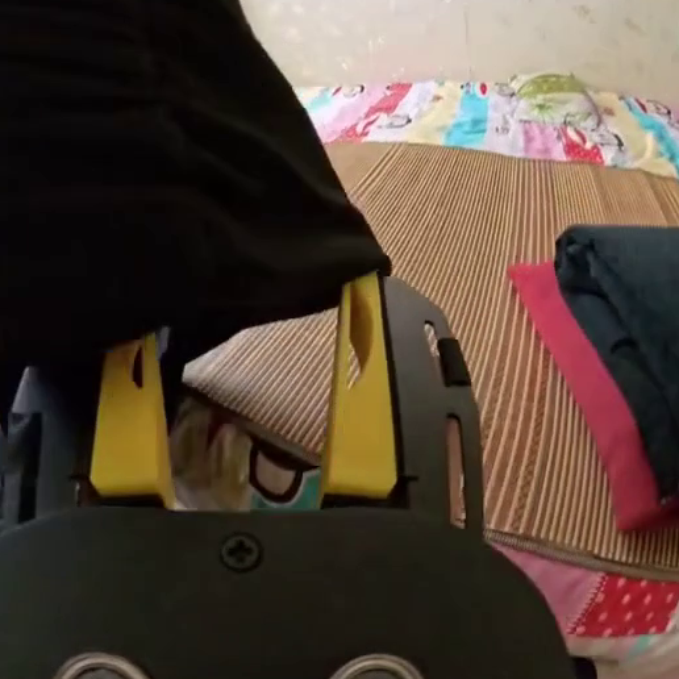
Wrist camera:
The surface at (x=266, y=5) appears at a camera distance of 128 cm.
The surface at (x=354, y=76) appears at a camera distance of 140 cm.
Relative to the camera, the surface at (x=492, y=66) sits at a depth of 116 cm.
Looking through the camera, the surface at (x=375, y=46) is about 128 cm away.
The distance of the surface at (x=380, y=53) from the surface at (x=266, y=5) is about 65 cm.
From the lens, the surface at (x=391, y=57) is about 129 cm away.
